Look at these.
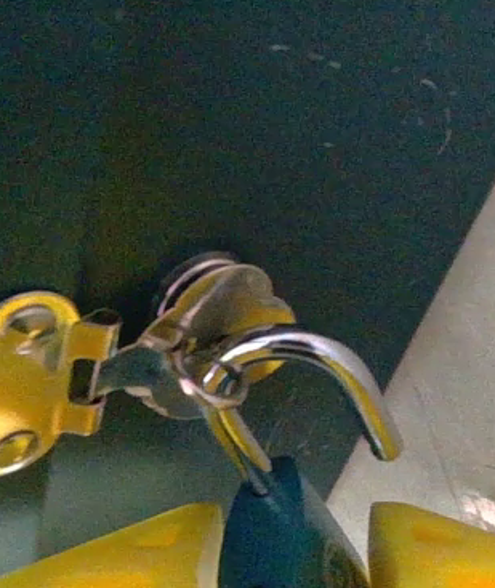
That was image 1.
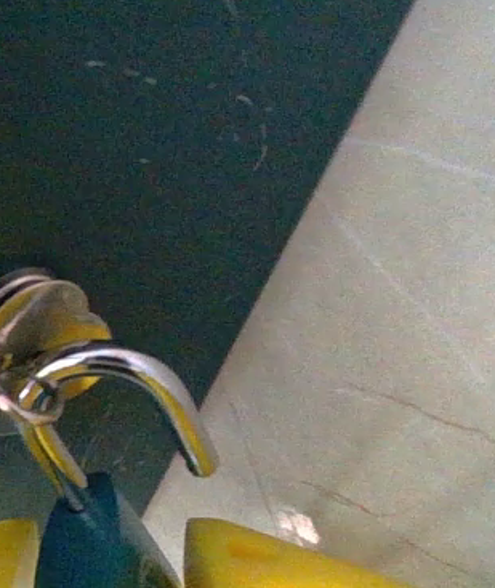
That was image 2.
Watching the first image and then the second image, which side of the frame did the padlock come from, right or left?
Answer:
Right.
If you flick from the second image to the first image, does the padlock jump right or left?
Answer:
Right.
